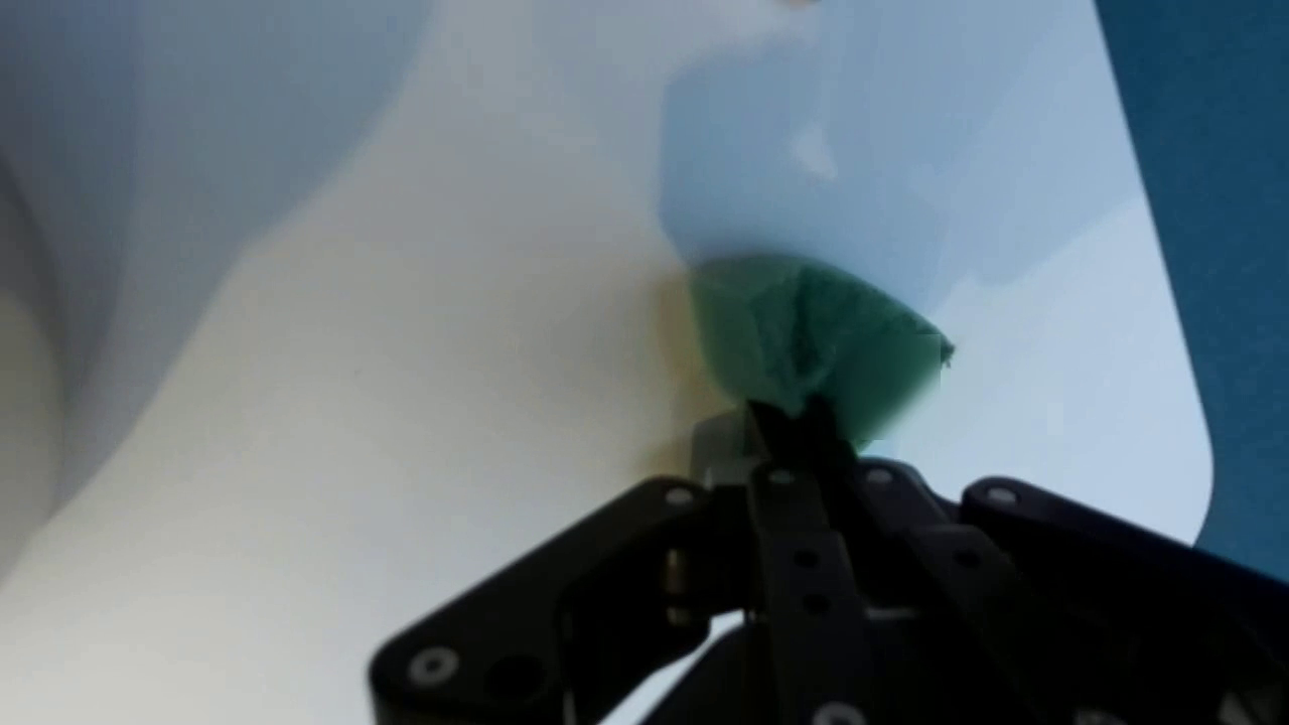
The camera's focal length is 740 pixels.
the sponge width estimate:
1.3 in
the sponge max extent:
2.2 in
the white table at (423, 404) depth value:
6.5 in
